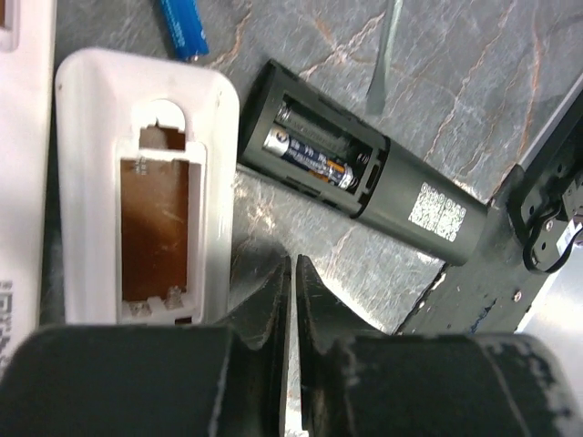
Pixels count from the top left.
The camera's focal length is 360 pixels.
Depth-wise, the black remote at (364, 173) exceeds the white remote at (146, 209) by 43 mm.
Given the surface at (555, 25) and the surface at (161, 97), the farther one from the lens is the surface at (555, 25).
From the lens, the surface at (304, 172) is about 135 mm away.
